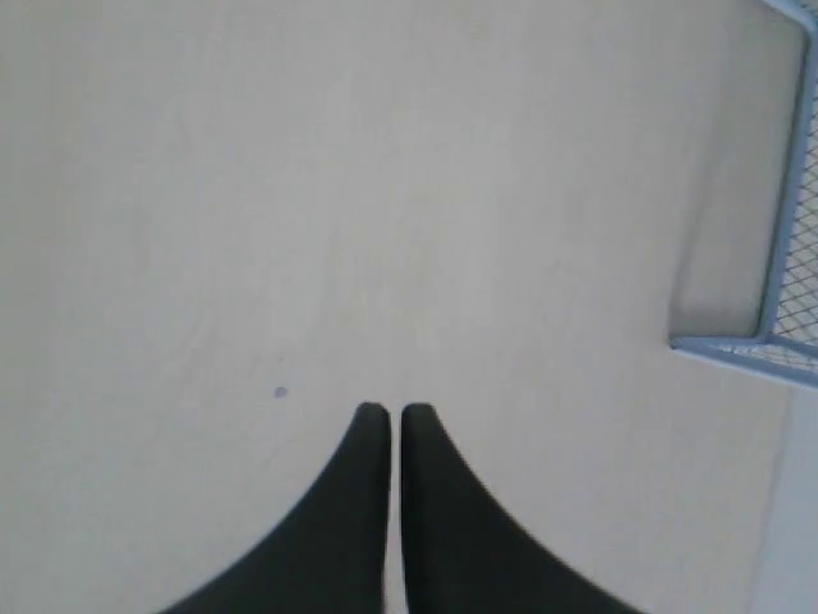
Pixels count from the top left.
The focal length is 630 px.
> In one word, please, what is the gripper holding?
Nothing
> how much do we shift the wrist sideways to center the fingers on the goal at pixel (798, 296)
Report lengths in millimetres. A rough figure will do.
243 millimeters to the right
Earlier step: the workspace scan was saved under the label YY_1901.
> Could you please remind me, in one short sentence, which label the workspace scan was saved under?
The workspace scan was saved under the label YY_1901.
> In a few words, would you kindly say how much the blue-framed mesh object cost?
Can't tell from the photo.
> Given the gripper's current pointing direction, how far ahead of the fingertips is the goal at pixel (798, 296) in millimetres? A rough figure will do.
roughly 257 millimeters
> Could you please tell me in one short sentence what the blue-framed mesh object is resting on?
The blue-framed mesh object is resting on a pale, greyish surface.
